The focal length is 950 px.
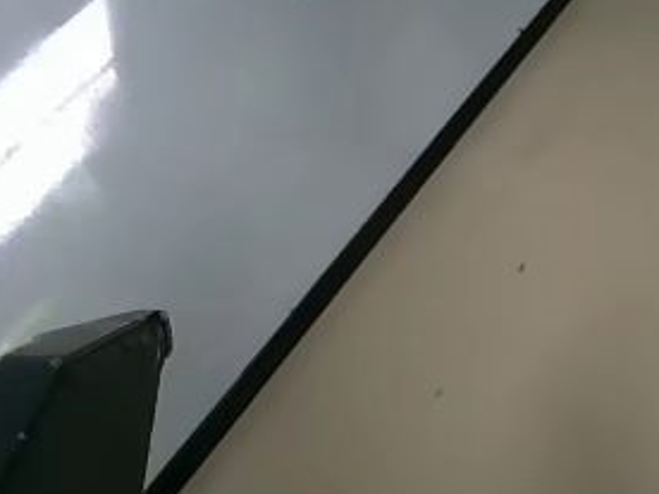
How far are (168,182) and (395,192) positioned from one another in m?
0.050

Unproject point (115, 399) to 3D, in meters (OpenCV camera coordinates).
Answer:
(-0.019, 0.014, 0.087)

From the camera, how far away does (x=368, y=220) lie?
20.2 centimetres

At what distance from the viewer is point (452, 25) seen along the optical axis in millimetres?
223

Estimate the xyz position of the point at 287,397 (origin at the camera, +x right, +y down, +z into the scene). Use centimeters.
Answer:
(-0.8, 3.0, 19.1)

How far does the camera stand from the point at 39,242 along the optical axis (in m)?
0.171

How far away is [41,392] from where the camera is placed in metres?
0.073

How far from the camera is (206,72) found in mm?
192

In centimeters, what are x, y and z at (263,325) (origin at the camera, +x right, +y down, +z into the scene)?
(-1.2, 1.5, 18.5)

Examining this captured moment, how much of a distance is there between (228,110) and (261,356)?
5.0 cm

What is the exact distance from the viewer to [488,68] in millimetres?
227

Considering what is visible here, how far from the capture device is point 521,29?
0.234 meters

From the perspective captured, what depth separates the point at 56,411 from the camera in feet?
0.238

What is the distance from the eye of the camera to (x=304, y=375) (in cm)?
19.4
